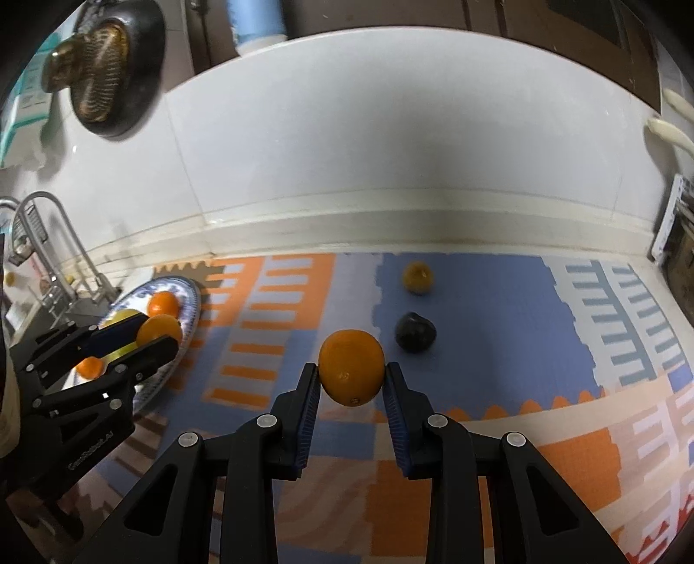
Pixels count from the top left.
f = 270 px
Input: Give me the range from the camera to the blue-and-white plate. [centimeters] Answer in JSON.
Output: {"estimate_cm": 27.5}
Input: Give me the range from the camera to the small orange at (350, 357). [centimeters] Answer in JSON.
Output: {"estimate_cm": 10.7}
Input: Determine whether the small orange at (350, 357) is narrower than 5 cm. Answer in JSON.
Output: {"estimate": true}
